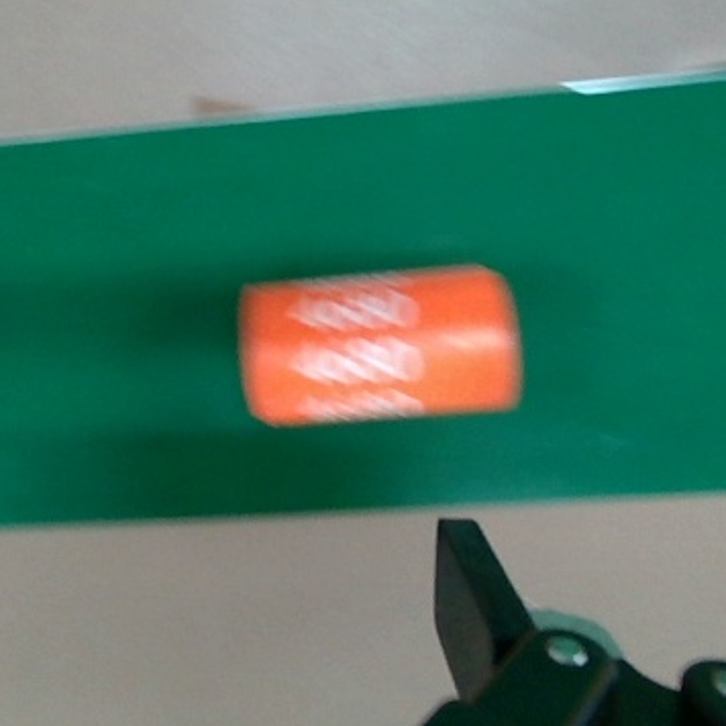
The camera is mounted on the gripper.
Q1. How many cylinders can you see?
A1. There is one cylinder in view.

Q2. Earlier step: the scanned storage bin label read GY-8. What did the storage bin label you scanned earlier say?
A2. It said GY-8.

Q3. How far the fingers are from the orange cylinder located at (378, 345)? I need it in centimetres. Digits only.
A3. 8.4

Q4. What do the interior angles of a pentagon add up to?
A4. The interior angles of a pentagon add up to 540 degrees.

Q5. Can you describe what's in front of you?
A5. An orange cylinder with blurry white markings lies on its side on a wide green strip. The strip runs across a pale beige surface, and part of a black gripper shows at the lower right.

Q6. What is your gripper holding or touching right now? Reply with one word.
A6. Nothing

